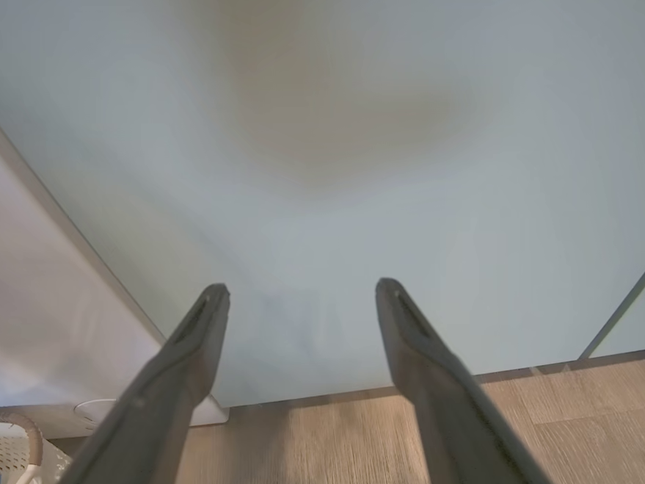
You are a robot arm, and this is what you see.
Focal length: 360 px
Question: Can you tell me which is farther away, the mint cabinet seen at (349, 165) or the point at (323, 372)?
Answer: point at (323, 372)

